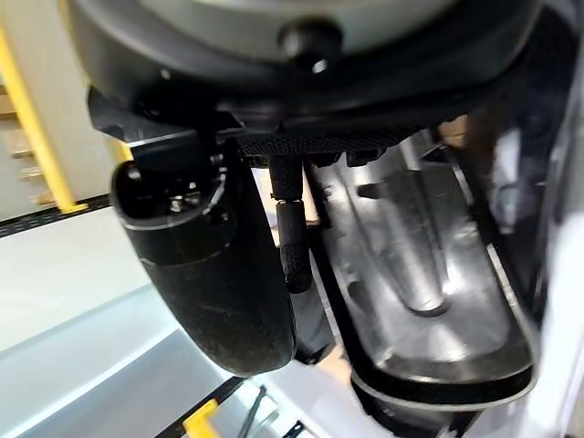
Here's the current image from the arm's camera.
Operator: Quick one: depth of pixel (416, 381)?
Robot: 0.230 m.
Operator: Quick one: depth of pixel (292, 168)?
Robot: 0.134 m.
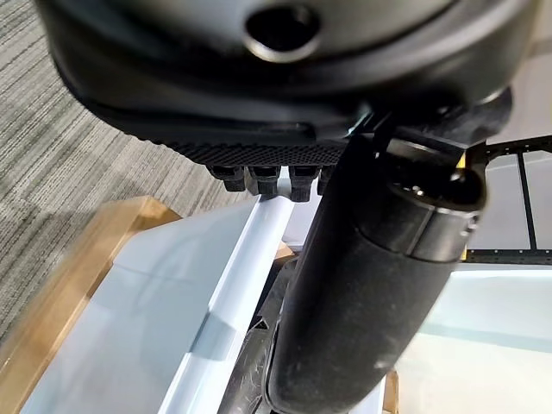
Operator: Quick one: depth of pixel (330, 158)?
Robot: 0.081 m.
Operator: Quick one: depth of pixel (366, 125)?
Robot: 0.061 m.
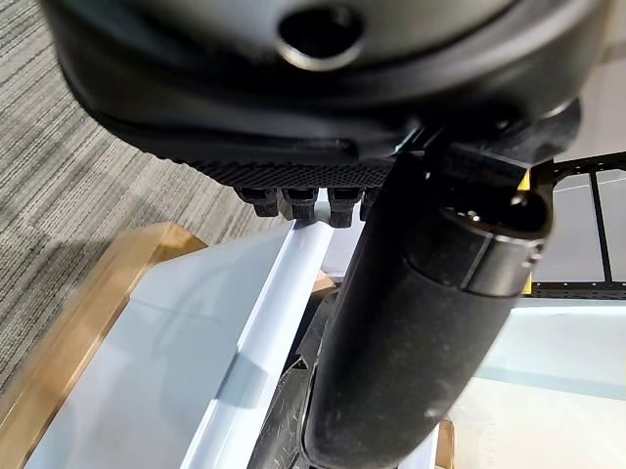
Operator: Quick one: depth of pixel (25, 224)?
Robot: 0.420 m.
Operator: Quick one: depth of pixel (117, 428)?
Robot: 0.200 m.
